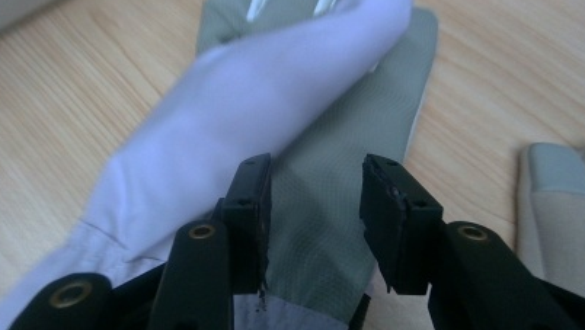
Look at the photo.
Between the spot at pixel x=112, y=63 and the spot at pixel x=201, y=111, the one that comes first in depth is the spot at pixel x=201, y=111.
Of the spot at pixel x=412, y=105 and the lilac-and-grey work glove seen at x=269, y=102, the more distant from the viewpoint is the spot at pixel x=412, y=105.
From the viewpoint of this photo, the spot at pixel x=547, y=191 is 134 millimeters away.
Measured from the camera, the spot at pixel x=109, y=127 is 144 millimeters away.
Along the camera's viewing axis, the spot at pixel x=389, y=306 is 123 millimeters out.
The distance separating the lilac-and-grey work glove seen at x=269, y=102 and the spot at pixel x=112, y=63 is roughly 113 millimeters.
